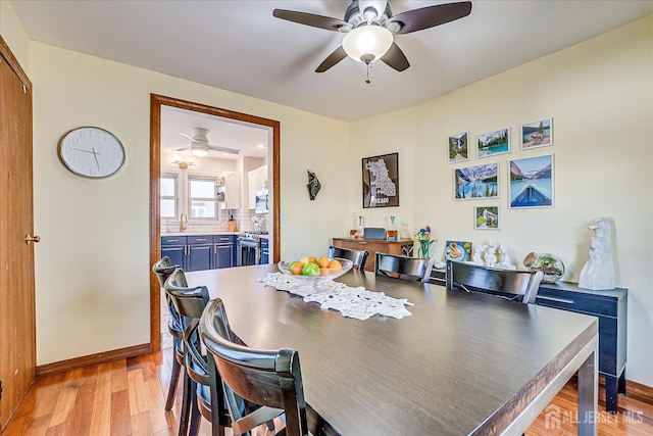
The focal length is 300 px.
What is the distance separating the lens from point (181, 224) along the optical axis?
5.96m

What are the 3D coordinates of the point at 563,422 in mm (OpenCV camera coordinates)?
(1325, 1140, 1698)

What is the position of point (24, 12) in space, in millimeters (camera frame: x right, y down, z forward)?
(-1859, -1265, 1875)

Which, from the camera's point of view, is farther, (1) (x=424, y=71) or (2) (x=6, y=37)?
(1) (x=424, y=71)

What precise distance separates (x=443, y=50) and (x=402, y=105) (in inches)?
44.5

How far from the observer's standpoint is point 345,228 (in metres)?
4.05

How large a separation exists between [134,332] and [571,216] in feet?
11.7

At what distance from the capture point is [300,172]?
3.62 m

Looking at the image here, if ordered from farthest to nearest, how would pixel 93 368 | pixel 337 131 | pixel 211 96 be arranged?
pixel 337 131 → pixel 211 96 → pixel 93 368

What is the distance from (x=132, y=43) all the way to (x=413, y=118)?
2670 millimetres

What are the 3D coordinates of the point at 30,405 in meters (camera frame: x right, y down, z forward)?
(-1.77, 1.12, 1.82)

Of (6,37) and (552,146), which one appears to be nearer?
(6,37)

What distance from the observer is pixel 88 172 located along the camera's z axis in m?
2.37

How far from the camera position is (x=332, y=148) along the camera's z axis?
3918mm

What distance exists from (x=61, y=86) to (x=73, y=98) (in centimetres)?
10

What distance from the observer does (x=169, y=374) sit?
2227 mm

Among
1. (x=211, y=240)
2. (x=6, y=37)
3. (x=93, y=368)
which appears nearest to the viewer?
(x=6, y=37)

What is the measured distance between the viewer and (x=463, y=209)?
115 inches

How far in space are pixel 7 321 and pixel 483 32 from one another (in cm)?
336

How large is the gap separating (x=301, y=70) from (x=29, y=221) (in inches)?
90.1

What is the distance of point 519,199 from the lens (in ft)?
8.27

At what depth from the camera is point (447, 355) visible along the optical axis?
0.78 m
